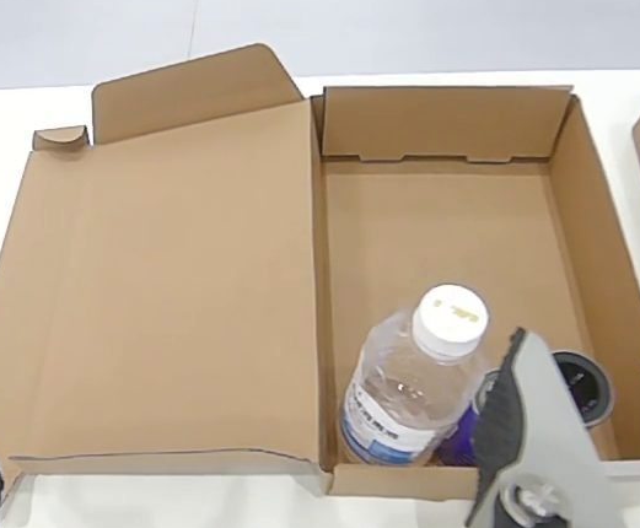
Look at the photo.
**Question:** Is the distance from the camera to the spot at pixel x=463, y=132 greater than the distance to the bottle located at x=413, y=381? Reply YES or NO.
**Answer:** YES.

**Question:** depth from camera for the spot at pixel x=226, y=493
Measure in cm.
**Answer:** Close to 39.4 cm.

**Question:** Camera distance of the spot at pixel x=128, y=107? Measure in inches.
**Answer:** 20.3 in or so.

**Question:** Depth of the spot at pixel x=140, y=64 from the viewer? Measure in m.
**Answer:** I'd say 1.835 m.

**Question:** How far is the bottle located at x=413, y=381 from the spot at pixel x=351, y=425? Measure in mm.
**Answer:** Estimated: 81 mm.

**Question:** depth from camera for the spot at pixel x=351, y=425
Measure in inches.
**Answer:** It's about 14.3 in away.

